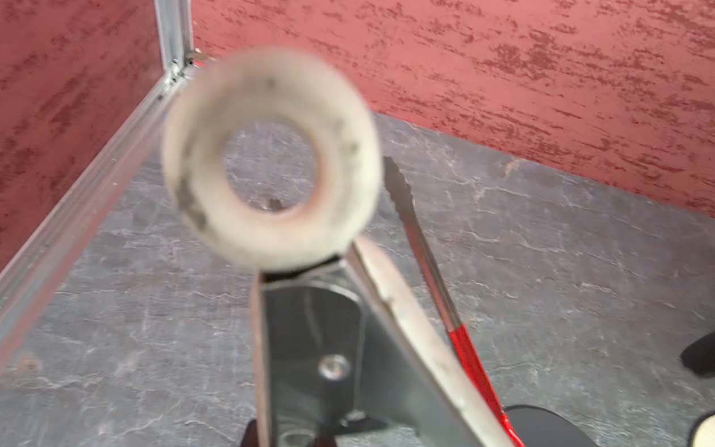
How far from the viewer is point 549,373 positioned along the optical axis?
395mm

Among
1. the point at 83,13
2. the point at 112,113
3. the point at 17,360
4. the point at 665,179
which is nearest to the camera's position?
the point at 17,360

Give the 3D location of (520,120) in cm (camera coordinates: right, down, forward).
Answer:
(20.0, -12.4, 53.5)

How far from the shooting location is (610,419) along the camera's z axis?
388mm

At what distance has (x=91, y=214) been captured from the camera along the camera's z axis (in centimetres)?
34.6

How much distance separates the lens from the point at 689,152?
53.2 centimetres

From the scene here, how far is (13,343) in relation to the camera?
262 millimetres

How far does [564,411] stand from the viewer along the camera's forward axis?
37.9 centimetres

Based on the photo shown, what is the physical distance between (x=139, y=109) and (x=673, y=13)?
58.9 cm

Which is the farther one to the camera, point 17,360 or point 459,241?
point 459,241

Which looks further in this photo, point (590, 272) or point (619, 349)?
point (590, 272)

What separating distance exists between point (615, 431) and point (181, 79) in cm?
59.8

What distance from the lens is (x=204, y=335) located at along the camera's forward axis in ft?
1.025

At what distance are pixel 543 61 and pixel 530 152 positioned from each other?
0.414 feet

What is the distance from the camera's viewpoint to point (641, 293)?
0.481 m

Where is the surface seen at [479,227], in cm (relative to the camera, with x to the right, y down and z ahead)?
(13.3, 0.4, 47.0)

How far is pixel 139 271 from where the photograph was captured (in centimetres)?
32.2

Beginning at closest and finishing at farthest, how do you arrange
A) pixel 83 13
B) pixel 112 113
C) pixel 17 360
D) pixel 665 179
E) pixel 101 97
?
pixel 17 360 → pixel 83 13 → pixel 101 97 → pixel 112 113 → pixel 665 179

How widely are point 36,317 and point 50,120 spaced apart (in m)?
0.183

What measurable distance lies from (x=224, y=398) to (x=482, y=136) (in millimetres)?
453

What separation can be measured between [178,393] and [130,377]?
4.1cm

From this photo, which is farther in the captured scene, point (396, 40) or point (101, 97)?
point (396, 40)

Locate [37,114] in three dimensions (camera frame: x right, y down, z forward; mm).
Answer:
(-304, -97, 313)
